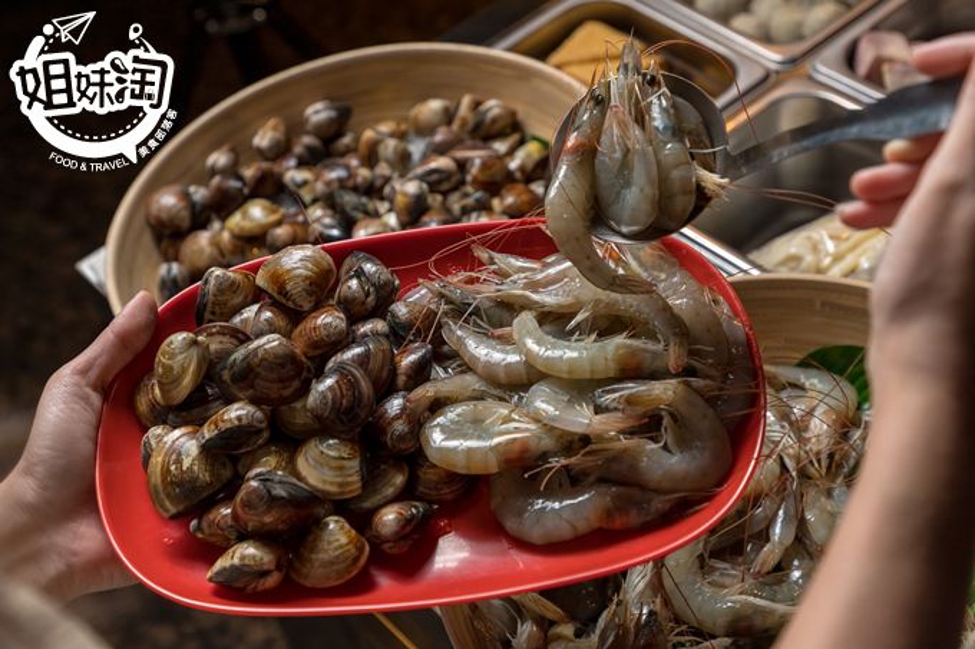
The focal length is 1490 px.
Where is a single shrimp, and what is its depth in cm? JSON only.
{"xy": [582, 196], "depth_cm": 61.1}
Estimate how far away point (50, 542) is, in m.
0.68
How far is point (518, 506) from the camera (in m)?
0.61
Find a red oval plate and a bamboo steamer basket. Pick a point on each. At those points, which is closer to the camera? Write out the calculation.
Red oval plate: at (452, 530), depth ≈ 62.6 cm
Bamboo steamer basket: at (339, 82), depth ≈ 95.6 cm
Comparison: 62.6 < 95.6
Answer: red oval plate
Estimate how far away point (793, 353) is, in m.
0.76
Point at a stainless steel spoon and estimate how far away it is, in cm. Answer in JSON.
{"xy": [799, 139], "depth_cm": 61.1}
